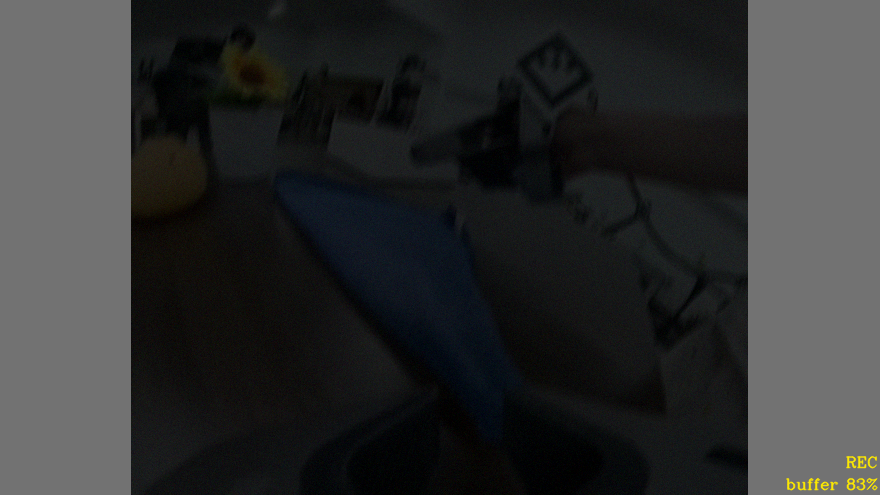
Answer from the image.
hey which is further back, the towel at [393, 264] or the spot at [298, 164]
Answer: spot at [298, 164]
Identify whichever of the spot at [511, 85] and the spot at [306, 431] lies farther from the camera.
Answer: spot at [511, 85]
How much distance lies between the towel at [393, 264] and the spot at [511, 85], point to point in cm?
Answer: 20.5
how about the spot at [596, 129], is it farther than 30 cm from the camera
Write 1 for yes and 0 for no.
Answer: 0
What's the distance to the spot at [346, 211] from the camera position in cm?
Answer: 25.9
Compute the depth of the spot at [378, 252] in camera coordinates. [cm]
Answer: 20.3
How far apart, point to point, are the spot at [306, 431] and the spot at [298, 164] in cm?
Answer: 47.3
